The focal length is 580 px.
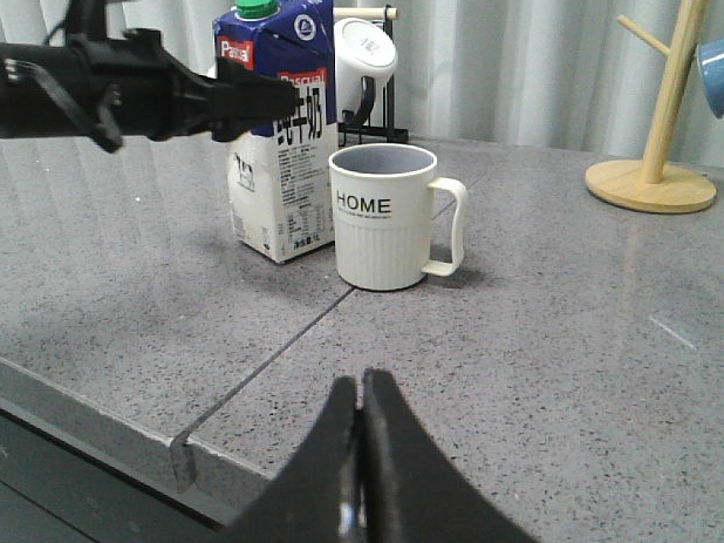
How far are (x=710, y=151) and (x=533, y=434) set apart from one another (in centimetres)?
57.7

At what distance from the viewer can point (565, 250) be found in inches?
19.82

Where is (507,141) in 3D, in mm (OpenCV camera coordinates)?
(206, -184, 815)

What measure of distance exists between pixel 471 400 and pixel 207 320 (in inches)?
7.76

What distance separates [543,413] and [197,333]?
0.763 ft

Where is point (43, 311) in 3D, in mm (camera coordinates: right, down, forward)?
(-239, 30, 438)

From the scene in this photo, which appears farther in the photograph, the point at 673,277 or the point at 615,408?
the point at 673,277

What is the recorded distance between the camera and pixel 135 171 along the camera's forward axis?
731 millimetres

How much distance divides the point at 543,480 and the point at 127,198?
53.5 cm

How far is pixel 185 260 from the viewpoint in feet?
1.663

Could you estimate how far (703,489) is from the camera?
0.912ft

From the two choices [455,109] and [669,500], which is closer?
[669,500]

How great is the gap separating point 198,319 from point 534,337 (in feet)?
0.779

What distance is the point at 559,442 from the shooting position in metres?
0.307

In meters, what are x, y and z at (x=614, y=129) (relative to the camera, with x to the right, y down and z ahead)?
(0.325, -0.183, 0.747)

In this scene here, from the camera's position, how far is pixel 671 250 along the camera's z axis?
0.498 m

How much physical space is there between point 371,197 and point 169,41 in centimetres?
80.4

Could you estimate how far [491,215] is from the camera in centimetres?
57.9

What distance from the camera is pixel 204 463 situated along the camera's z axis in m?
0.315

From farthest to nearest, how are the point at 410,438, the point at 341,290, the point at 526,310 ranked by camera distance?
the point at 341,290 > the point at 526,310 > the point at 410,438

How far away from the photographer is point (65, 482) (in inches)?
17.88

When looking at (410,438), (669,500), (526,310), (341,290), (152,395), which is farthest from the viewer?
(341,290)

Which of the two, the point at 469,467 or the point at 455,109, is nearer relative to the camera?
the point at 469,467
